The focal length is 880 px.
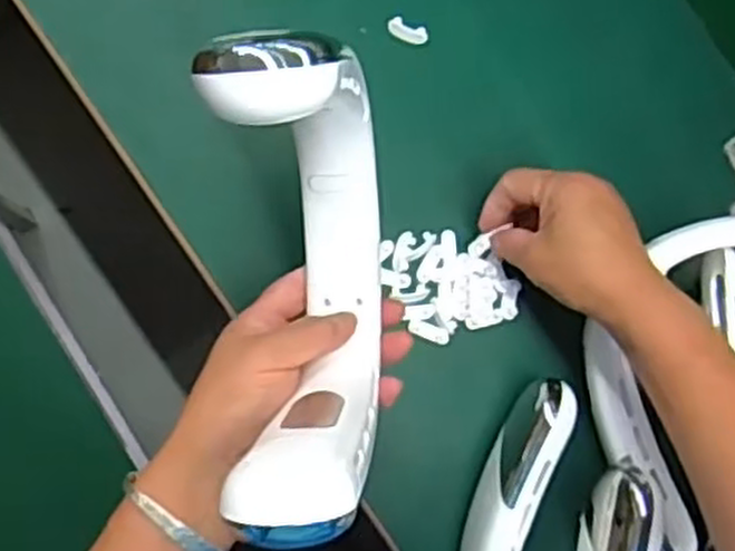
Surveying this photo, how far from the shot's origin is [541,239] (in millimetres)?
528

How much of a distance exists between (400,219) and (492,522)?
0.675ft

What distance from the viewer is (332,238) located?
485mm

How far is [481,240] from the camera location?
0.59 meters

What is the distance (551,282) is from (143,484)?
0.26 m

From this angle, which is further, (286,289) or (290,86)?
(286,289)

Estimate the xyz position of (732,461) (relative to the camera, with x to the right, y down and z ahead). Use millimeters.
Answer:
(174, 89, 432)

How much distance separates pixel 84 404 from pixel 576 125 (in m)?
0.54

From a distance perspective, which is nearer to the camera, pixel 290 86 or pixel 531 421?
pixel 290 86

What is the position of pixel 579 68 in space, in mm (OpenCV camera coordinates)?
(141, -137, 593)

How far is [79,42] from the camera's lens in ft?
1.85

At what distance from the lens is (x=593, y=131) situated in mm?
596

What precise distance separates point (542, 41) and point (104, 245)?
849 mm

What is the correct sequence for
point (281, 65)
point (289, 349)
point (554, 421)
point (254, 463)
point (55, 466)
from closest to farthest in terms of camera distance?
1. point (281, 65)
2. point (254, 463)
3. point (289, 349)
4. point (554, 421)
5. point (55, 466)

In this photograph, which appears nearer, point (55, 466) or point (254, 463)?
point (254, 463)

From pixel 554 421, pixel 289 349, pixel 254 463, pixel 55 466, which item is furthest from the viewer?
pixel 55 466

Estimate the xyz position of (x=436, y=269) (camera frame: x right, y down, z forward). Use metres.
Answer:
(0.047, -0.004, 0.599)

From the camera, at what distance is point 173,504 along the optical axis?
41.2cm

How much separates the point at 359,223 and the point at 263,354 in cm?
9.1

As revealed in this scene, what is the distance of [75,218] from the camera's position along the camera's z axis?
4.165 ft

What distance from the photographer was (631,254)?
512 millimetres

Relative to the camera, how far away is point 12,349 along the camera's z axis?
841mm

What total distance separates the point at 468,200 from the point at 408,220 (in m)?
0.04
